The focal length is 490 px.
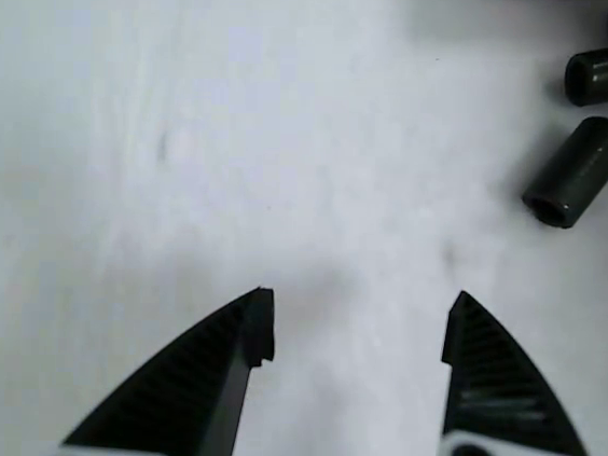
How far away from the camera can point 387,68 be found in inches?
7.32

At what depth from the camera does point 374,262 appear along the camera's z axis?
164 mm

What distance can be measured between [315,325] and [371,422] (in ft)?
0.112

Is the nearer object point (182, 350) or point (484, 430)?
point (484, 430)

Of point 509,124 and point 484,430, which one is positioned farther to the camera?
point 509,124

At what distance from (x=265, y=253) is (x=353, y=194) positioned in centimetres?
3.7

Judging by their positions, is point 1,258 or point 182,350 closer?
point 182,350

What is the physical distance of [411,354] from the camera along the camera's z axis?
0.155 m

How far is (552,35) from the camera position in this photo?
18.5 centimetres

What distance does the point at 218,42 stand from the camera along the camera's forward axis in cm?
19.4

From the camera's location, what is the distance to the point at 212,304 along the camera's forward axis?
163mm

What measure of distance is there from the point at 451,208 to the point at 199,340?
10.0 cm

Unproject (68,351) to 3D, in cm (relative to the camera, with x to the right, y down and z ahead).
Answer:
(-7.9, 4.1, 16.2)

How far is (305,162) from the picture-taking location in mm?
177

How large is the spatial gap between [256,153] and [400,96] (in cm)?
5.8

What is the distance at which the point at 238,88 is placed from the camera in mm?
187

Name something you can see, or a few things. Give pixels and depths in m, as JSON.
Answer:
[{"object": "white table", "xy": [148, 137], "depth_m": 0.183}]

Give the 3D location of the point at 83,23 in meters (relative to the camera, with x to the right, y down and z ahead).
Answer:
(-0.091, -0.084, 0.201)
